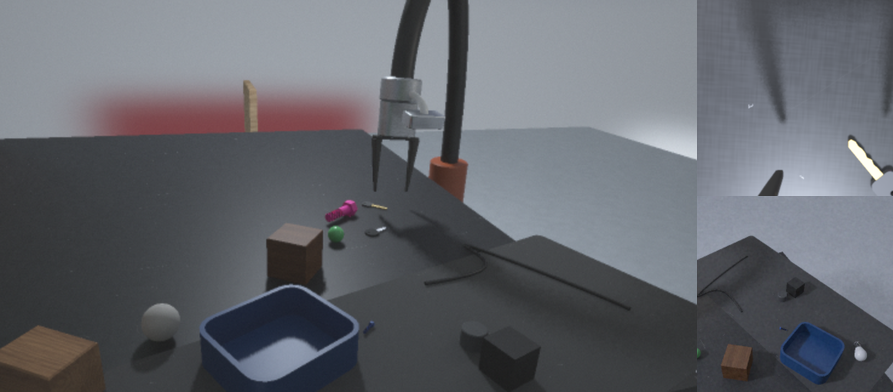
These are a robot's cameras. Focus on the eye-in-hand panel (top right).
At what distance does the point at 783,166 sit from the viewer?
0.171 m

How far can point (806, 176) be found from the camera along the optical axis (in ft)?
0.563

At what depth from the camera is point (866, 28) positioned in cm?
16.1

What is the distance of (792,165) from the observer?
17.1cm

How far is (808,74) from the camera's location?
6.49 inches

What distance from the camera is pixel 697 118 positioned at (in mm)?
169

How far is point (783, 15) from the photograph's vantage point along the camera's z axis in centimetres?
16.2
